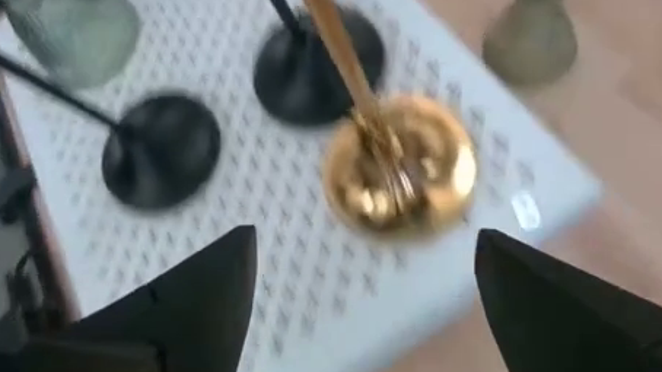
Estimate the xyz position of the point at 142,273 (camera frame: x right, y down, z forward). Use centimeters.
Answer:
(-9.5, 4.4, 23.7)

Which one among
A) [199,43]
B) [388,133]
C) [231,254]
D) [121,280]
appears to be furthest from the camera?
[199,43]

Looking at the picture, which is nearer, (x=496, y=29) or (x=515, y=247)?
(x=515, y=247)

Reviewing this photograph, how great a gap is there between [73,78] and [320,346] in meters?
0.22

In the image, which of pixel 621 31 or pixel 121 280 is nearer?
pixel 121 280

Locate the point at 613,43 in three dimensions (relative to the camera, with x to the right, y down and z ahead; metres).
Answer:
(0.216, -0.109, 0.360)

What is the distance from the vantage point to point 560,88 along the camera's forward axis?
1.183ft

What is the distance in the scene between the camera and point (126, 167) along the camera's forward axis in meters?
0.24

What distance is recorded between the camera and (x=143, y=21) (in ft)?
0.95

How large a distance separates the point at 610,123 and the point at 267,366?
294mm

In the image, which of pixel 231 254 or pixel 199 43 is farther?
pixel 199 43

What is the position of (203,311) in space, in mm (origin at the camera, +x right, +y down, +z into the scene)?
(-19, 19, 72)

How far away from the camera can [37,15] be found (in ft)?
0.83

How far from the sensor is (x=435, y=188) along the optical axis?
0.20m

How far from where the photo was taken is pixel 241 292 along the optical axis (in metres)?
0.09

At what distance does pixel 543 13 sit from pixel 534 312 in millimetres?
293

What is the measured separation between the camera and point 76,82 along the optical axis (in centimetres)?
28.3

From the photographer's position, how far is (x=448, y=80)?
22.0 centimetres

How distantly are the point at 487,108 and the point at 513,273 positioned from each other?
0.14 metres

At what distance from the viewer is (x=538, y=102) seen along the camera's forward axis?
0.36 metres

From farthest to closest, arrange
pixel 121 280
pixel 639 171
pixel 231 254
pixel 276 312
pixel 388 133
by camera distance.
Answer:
1. pixel 639 171
2. pixel 121 280
3. pixel 276 312
4. pixel 388 133
5. pixel 231 254

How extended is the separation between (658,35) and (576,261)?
18.4 centimetres

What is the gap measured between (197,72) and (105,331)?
0.738 ft
